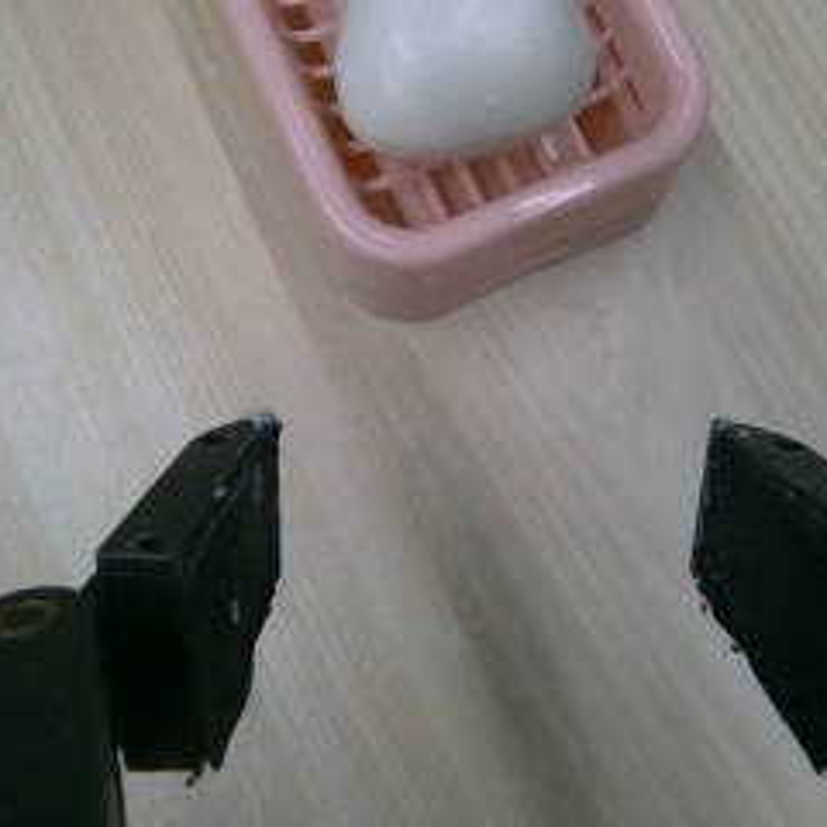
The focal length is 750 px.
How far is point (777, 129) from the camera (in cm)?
18.4
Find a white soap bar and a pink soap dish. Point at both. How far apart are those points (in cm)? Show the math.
White soap bar: at (463, 74), depth: about 13.5 cm
Pink soap dish: at (446, 229), depth: about 14.3 cm
Difference across the image: about 2.6 cm
Depth difference = 14.3 - 13.5 = 0.8 cm
Distance = sqrt(difference across the image^2 + depth difference^2) = sqrt(2.6^2 + 0.8^2) = 2.7 cm
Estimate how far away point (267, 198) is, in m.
0.180
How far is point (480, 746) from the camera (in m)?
0.163
